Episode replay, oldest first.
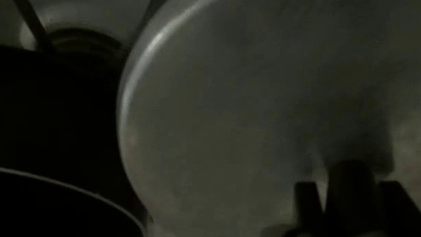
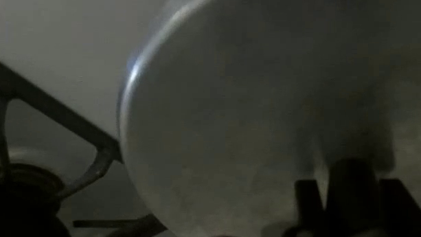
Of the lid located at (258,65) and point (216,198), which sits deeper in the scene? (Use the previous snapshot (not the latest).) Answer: point (216,198)
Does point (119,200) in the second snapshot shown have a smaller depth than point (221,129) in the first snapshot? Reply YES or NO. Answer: NO
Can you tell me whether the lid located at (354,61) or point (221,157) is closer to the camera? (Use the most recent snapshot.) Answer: the lid located at (354,61)
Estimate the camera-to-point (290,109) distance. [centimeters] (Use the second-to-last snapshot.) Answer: 15.2 cm
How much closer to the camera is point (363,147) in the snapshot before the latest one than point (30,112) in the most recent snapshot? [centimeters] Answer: 25.7 cm
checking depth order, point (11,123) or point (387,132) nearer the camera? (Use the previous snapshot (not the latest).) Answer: point (387,132)
